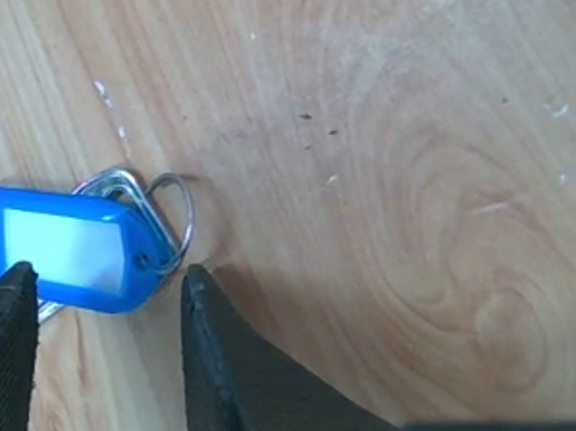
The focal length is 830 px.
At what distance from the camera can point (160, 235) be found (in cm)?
15.3

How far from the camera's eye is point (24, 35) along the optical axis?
0.163 meters

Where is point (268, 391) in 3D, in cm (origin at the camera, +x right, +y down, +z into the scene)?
(-0.2, 1.8, 8.9)

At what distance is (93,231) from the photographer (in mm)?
151

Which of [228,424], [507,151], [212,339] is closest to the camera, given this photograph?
[228,424]

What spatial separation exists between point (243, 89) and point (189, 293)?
0.131 feet

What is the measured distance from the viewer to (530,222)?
130 millimetres

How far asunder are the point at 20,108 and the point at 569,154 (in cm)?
10.3

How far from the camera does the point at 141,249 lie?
15.0 centimetres

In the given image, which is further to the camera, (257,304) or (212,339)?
(257,304)

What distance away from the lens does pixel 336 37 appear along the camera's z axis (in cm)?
13.8

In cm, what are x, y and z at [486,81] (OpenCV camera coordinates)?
(2.9, -2.0, 13.0)

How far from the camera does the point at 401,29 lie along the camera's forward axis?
0.440 feet

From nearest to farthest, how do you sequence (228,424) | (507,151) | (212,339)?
(228,424) < (212,339) < (507,151)

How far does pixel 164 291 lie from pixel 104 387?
0.025 meters

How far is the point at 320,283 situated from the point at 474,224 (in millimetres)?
27

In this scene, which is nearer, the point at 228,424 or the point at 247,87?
the point at 228,424

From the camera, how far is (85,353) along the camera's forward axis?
164 millimetres

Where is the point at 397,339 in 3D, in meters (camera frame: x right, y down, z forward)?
(0.017, 0.020, 0.139)

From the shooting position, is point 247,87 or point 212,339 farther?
point 247,87

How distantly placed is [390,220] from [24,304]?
5.9 cm

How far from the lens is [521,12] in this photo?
12.7 centimetres

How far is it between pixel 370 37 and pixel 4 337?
0.243ft
